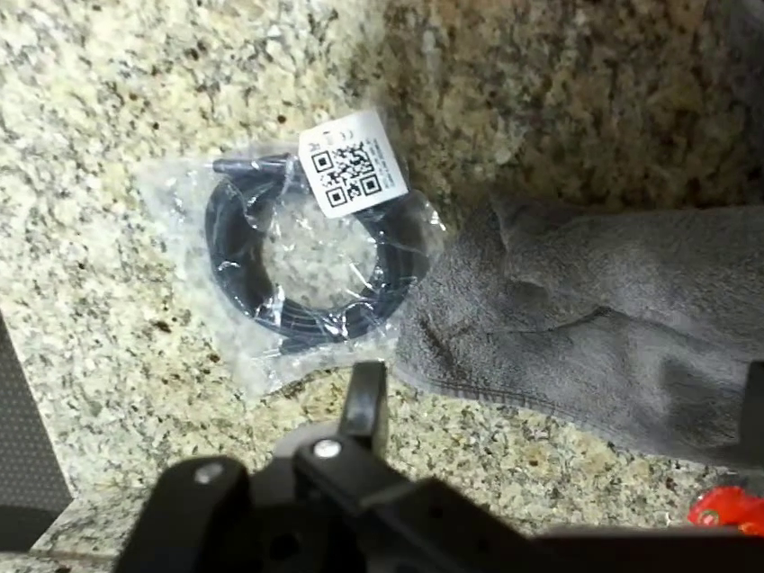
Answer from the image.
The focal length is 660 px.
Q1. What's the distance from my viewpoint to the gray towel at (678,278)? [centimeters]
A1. 29.5cm.

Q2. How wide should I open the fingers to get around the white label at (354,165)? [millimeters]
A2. 51mm.

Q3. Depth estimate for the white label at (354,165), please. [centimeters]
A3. 36.5cm.

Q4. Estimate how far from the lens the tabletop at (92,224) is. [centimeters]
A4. 44.5cm.

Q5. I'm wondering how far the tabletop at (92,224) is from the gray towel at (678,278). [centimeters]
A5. 37.7cm.

